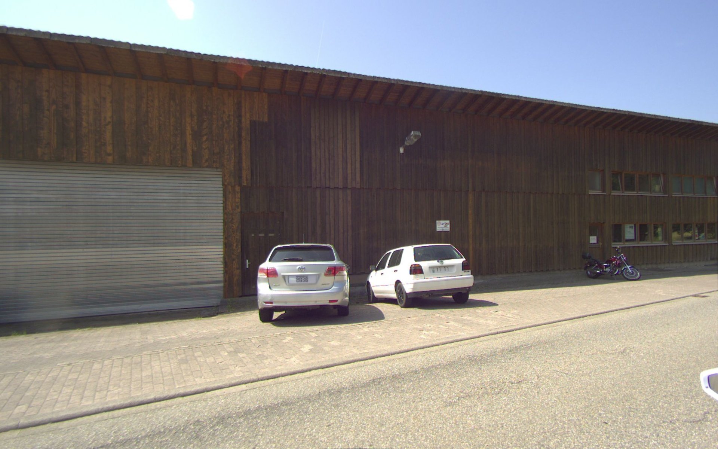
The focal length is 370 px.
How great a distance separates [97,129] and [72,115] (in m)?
0.67

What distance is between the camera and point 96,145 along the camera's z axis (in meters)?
10.5

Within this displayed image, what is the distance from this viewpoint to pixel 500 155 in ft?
50.5

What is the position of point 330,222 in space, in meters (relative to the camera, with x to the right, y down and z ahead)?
(-1.09, -0.15, 12.84)

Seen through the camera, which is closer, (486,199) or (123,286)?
(123,286)

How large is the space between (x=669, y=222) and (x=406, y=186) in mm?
19356

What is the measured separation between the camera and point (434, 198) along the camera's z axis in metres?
14.3

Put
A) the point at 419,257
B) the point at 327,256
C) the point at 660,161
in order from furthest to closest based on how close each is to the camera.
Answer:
the point at 660,161
the point at 419,257
the point at 327,256

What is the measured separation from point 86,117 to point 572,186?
18544 mm

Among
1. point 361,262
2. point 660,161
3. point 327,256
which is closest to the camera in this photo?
point 327,256

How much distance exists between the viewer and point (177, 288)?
11445 mm

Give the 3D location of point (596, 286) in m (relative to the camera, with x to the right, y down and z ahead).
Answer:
(6.89, 1.68, 10.82)

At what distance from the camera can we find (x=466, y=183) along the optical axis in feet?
48.6

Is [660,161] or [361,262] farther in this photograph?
[660,161]

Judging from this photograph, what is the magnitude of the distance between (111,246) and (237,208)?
3.72 metres

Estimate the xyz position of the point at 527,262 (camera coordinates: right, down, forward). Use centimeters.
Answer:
(719, 148, 1596)

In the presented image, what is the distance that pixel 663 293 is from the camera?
981cm

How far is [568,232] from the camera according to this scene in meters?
16.7

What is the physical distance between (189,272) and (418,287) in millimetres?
7599

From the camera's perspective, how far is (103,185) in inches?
426

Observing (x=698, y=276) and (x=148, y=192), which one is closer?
(x=148, y=192)

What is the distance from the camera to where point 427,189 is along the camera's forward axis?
559 inches

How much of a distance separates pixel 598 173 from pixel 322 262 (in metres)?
16.4
